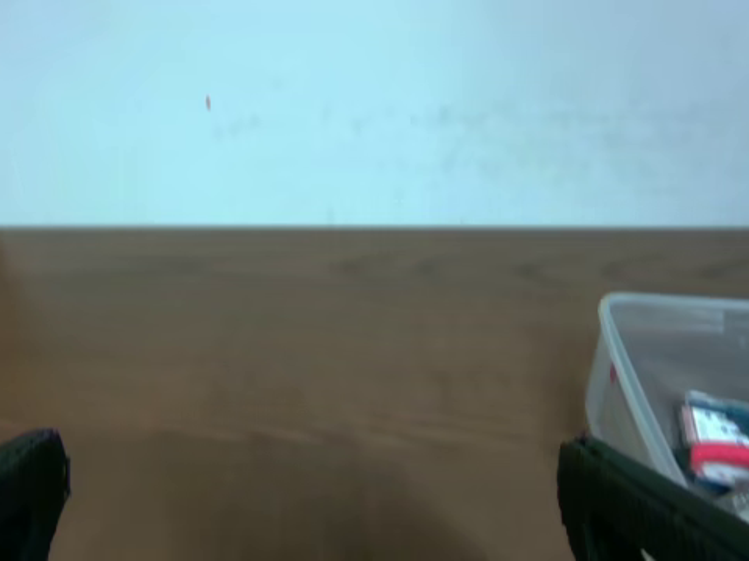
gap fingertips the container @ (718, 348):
39.6 centimeters.
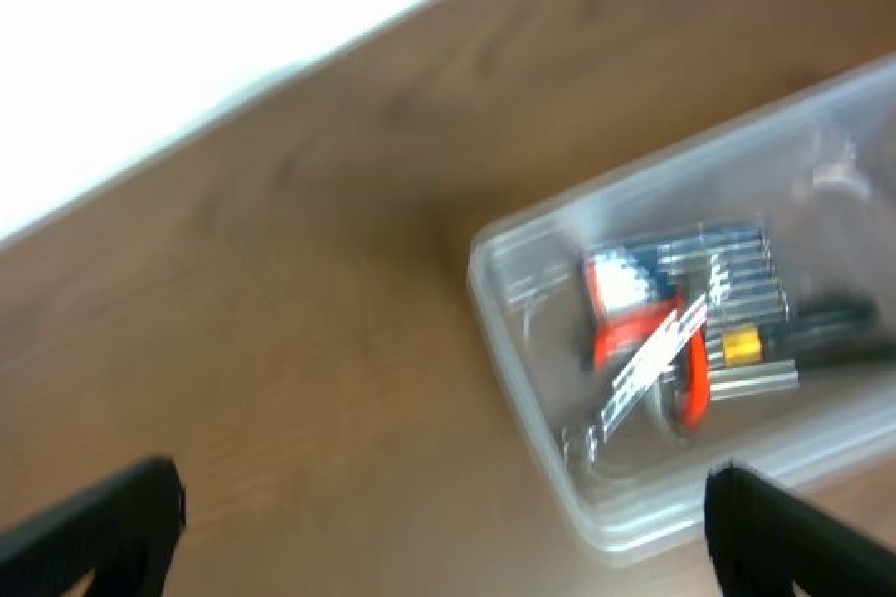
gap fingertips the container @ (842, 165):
44.5 centimeters.
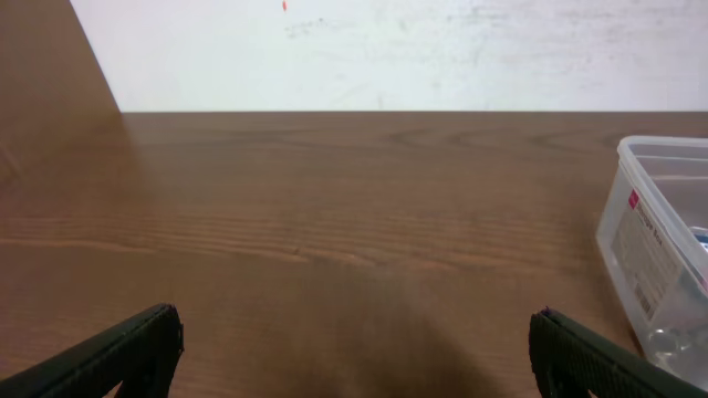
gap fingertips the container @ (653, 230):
23.1 centimeters.
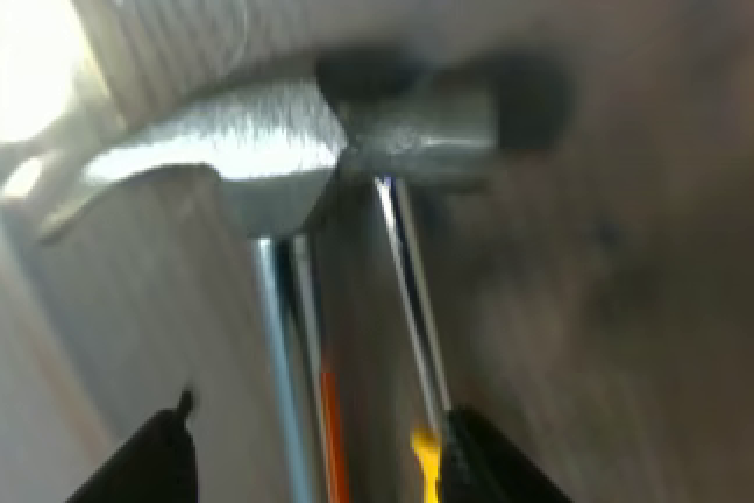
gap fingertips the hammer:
4.8 centimeters.
